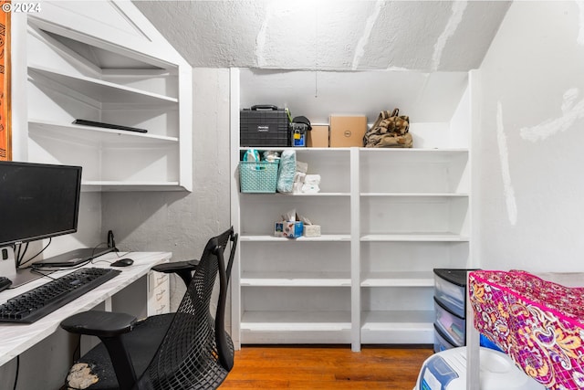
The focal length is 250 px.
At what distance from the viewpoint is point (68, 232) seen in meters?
1.33

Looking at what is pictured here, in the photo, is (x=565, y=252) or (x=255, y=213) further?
(x=255, y=213)

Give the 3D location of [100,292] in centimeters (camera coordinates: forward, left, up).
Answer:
(106, 81, -41)

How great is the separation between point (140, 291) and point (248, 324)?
83cm

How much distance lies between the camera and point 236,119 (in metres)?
1.92

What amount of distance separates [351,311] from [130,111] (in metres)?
2.26

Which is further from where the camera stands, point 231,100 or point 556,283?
point 231,100

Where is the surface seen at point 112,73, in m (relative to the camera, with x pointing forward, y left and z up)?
(1.87, 1.33, 0.90)

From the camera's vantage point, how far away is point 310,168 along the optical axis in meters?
2.27

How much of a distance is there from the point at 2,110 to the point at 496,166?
2.80 metres

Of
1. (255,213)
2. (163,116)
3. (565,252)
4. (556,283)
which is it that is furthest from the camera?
(255,213)

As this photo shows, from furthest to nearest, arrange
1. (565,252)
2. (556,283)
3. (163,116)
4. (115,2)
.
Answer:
(163,116), (115,2), (565,252), (556,283)

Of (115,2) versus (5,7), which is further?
(115,2)

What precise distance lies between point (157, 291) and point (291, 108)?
5.76 feet

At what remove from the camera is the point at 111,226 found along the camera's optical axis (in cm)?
192

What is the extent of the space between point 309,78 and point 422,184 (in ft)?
4.48

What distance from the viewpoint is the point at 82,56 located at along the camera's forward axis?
169 cm

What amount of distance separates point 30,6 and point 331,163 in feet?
6.81

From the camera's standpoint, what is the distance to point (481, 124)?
1.87m

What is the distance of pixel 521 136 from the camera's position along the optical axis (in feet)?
4.99

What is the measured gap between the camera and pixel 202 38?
174 cm

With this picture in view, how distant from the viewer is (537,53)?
1418 millimetres

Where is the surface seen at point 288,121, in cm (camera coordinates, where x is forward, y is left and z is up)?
(198, 3, 57)
